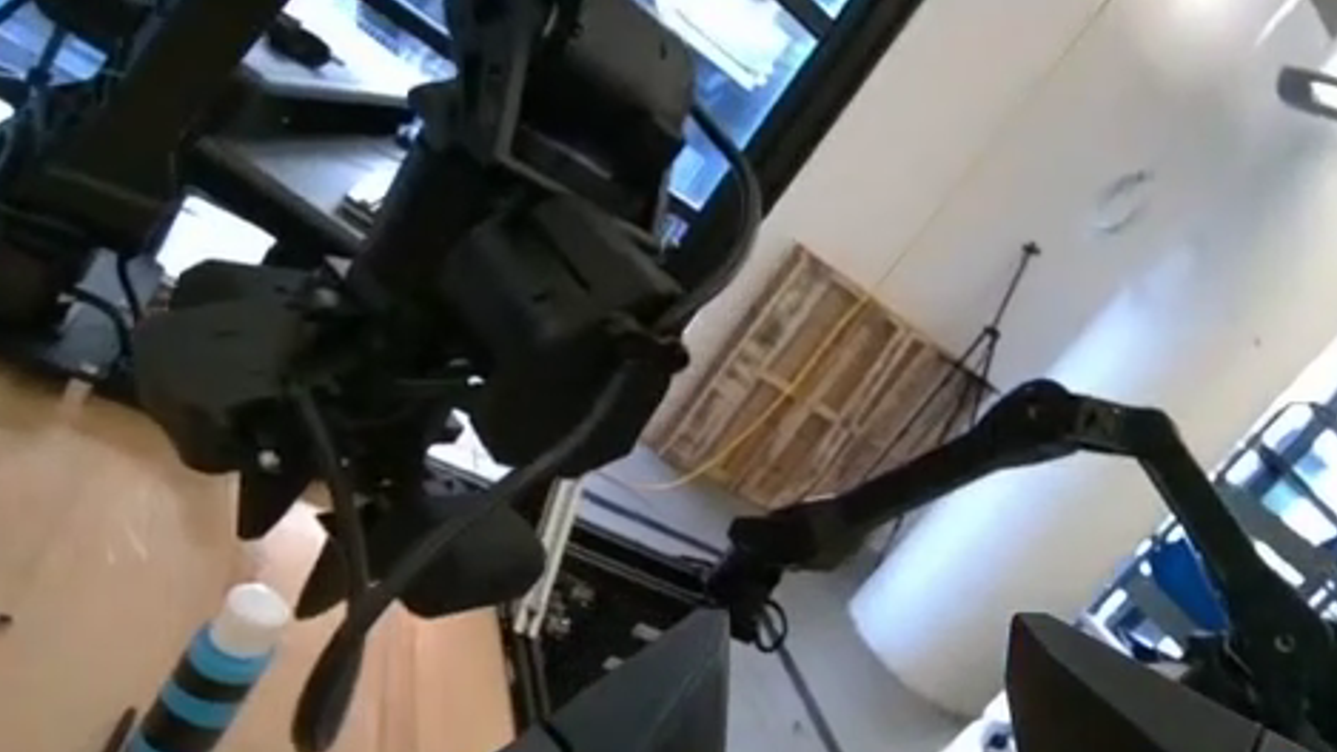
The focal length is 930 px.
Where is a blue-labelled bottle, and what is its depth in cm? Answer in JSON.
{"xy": [223, 662], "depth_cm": 40.7}
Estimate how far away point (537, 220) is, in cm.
30.0
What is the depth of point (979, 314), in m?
3.621
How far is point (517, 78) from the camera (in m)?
0.293
